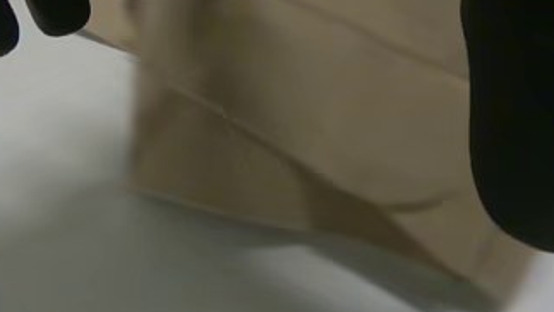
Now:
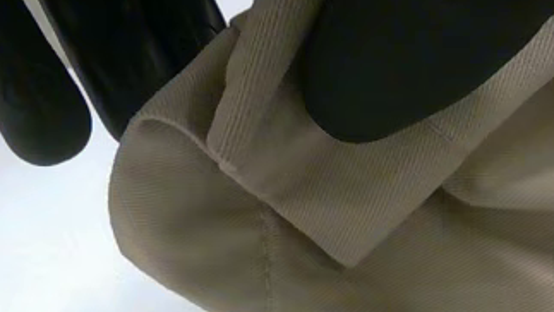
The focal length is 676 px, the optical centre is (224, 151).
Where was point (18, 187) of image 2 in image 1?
out of view
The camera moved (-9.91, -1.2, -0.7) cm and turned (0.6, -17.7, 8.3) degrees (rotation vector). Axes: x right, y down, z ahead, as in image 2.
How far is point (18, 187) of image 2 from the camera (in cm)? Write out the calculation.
Same point in image 1: out of view, so can't triangulate
Estimated depth ≈ 48.3 cm
